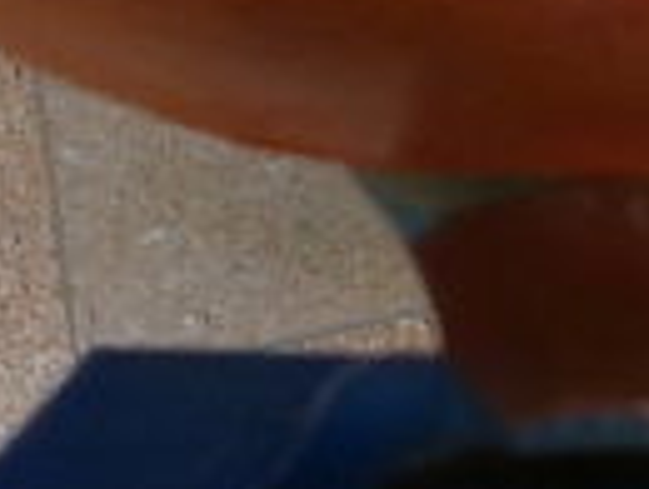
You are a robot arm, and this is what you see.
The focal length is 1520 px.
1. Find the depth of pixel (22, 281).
30.2 cm
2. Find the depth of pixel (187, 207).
30.1 cm
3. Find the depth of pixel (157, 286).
29.8 cm
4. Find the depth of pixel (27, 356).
29.8 cm
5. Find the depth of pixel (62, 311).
29.9 cm
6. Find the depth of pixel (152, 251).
30.0 cm
